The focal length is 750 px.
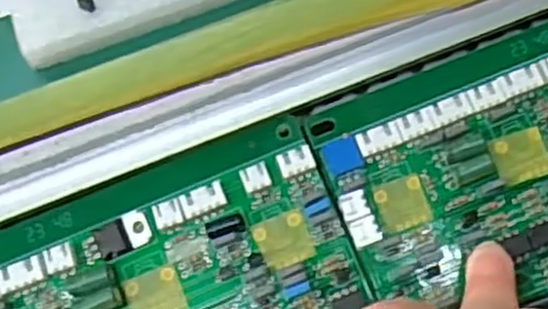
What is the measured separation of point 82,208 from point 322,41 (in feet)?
0.286

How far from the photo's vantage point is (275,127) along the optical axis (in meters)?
0.230

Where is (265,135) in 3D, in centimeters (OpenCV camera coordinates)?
(-0.3, -0.6, 23.2)

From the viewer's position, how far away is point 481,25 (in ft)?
0.764

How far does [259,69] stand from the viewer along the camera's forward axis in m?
0.224

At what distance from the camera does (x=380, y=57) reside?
230 millimetres

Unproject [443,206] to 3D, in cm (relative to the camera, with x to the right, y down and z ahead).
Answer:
(5.0, 1.5, 22.2)

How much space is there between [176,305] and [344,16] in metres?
0.098

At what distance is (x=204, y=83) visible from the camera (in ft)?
0.728

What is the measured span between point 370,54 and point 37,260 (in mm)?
115

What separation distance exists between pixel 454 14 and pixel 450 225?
0.214ft

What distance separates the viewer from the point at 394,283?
0.717 ft

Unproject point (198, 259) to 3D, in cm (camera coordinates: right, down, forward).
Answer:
(-2.2, 3.1, 22.1)

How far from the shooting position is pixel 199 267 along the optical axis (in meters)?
0.221

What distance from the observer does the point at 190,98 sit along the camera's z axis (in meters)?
0.223

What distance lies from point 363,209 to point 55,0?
0.355ft

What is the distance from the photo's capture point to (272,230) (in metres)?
0.223
